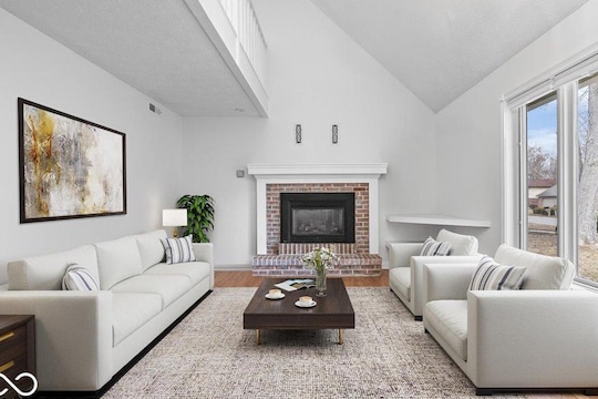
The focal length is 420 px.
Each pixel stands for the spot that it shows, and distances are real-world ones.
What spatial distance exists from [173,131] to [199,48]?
3.17m

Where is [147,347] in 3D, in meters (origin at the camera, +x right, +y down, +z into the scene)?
(-1.21, 1.18, 3.44)

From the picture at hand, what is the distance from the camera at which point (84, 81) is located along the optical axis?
13.7 ft

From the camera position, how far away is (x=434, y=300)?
11.7ft

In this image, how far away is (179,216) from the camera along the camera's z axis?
5.89 m

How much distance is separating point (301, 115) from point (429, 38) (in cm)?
258

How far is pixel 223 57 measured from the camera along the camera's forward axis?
4.04 metres

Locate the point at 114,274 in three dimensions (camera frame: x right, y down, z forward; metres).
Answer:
(-1.70, 0.69, 3.95)

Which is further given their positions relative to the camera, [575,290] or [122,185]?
[122,185]

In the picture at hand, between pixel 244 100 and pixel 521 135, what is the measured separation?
11.7 feet

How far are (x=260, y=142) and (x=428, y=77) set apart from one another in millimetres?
2849

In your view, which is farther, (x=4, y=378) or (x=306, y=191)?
(x=306, y=191)

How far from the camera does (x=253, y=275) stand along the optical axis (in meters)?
6.51

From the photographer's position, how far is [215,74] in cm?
462

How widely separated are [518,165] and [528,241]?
2.62 ft

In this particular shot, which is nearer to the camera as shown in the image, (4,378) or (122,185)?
(4,378)

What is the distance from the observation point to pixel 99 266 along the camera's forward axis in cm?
380

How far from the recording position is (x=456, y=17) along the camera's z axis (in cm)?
423

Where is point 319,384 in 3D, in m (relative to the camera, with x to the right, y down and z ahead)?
(0.14, 1.21, 2.78)

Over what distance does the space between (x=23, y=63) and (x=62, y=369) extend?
232 cm

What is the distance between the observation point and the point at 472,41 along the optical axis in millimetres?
4434

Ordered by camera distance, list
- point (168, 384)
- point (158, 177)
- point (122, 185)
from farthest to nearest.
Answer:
point (158, 177) → point (122, 185) → point (168, 384)

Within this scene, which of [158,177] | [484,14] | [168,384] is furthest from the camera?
[158,177]
